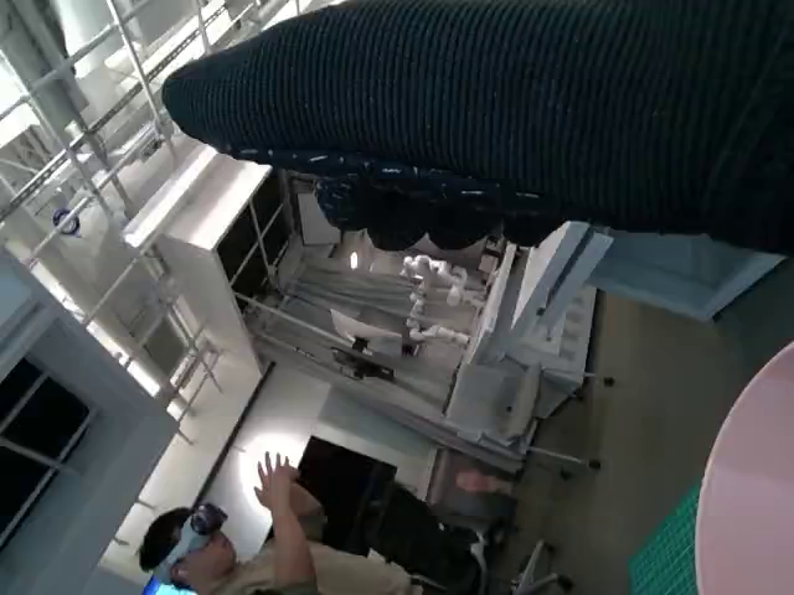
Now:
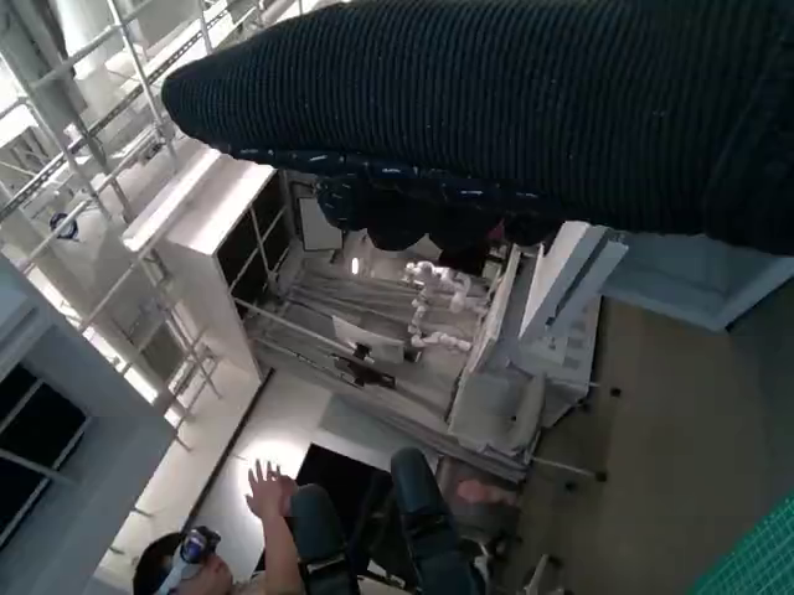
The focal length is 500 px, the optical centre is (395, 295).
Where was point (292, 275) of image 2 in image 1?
[291, 270]
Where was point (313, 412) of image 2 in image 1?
[313, 404]
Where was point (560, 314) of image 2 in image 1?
[550, 306]
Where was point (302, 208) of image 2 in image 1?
[300, 204]
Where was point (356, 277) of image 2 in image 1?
[355, 271]
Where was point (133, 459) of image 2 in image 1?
[136, 451]
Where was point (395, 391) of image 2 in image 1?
[393, 383]
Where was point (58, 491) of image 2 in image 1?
[64, 482]
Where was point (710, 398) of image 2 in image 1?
[697, 386]
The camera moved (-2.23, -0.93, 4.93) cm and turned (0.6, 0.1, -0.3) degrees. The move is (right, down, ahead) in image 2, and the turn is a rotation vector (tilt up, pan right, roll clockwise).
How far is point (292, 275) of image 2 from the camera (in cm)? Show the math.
Match in image 1: (291, 270)
Lens distortion: small
Corrected for the turn = (291, 270) rotated by (-0.6, -0.1, 0.3) degrees = (290, 275)
Shift in x = 290 − 292 = -2 px, too small to triangulate
Depth ≈ 497.6 cm
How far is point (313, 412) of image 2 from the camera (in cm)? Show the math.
Match in image 1: (313, 404)
Lens distortion: small
Corrected for the turn = (313, 404) rotated by (-0.6, -0.1, 0.3) degrees = (311, 409)
Shift in y = 409 − 412 = -3 px, too small to triangulate
Depth ≈ 446.8 cm
